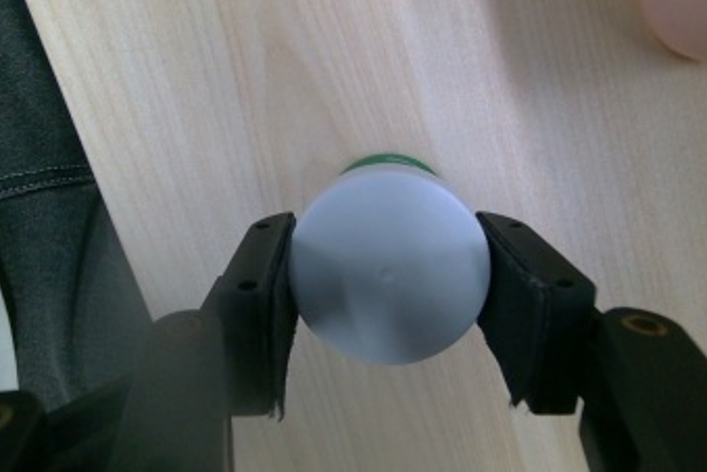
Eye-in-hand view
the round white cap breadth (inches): 1.5
